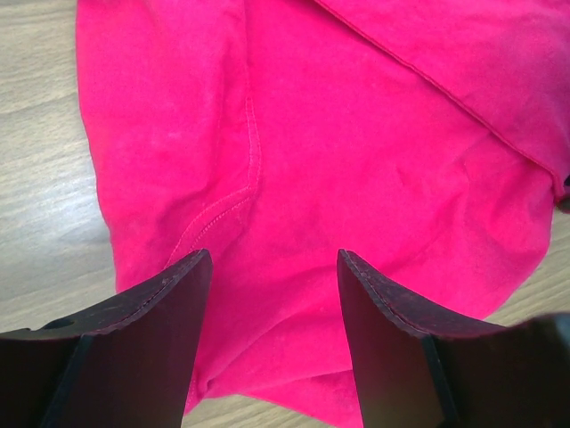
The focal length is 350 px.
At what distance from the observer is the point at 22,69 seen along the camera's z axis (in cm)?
19.9

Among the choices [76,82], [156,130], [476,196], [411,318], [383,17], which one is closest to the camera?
[411,318]

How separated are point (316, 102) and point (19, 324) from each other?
0.23 metres

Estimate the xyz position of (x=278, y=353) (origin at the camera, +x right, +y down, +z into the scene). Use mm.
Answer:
(-6, 87, 225)

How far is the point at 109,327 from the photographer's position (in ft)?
0.23

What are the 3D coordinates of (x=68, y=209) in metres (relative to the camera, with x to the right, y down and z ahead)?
(-0.133, -0.006, 0.209)

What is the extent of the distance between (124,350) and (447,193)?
0.24m

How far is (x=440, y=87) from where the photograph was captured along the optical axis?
24.0cm

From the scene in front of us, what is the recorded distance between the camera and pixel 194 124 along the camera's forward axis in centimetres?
18.8

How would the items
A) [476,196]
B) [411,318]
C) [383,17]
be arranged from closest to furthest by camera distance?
1. [411,318]
2. [383,17]
3. [476,196]

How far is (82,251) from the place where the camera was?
212 millimetres

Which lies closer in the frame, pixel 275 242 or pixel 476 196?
pixel 275 242

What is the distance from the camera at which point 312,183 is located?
0.772 feet

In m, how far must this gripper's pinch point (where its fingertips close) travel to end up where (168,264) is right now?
0.07

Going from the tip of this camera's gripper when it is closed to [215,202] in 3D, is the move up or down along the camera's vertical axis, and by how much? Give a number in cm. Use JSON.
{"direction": "up", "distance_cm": 2.6}

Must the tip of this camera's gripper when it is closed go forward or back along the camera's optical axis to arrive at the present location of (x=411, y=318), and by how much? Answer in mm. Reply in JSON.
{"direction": "back", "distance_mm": 73}

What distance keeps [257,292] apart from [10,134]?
0.572 ft

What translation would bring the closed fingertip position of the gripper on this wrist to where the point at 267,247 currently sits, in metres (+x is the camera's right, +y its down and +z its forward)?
(-0.007, 0.002, 0.081)

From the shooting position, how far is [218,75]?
0.607 feet

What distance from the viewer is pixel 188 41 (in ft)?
0.58

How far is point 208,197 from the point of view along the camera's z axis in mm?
204

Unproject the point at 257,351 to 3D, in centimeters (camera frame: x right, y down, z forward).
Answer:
(-1.9, 8.5, 22.4)

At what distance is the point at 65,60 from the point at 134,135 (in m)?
0.07

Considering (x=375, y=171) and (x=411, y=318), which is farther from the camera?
(x=375, y=171)

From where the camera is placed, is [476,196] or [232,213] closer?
[232,213]

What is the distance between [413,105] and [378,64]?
38mm

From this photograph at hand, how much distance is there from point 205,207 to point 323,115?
10.1 cm
